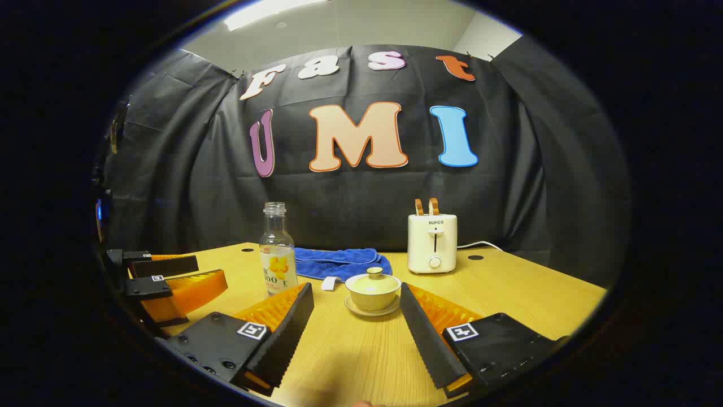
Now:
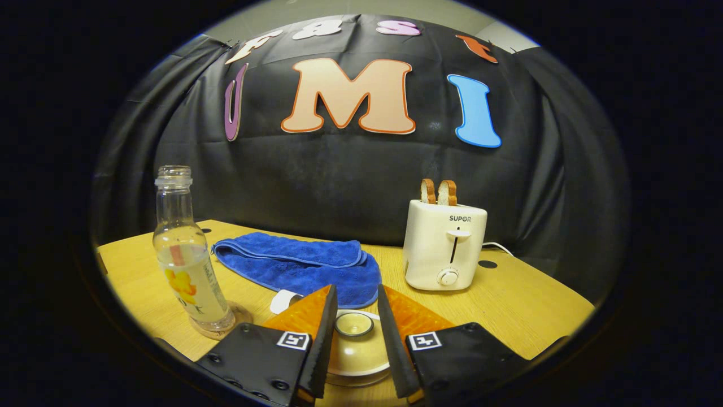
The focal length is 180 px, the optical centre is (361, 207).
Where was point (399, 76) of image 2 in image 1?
[391, 117]
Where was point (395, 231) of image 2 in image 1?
[401, 241]
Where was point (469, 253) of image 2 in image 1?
[447, 244]
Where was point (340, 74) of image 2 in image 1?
[347, 120]
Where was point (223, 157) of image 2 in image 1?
[258, 191]
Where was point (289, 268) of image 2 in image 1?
[328, 266]
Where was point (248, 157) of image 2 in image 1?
[281, 190]
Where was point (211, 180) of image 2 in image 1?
[249, 208]
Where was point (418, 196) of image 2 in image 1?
[414, 212]
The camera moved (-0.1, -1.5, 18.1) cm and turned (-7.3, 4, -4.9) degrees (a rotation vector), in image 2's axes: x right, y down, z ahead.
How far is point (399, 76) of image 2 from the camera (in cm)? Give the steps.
Same point in image 1: (391, 117)
Lens distortion: too large to triangulate
Depth by eye ≈ 41.0 cm
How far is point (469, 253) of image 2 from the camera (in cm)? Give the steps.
Same point in image 1: (447, 244)
Lens distortion: too large to triangulate
Depth by eye ≈ 25.8 cm
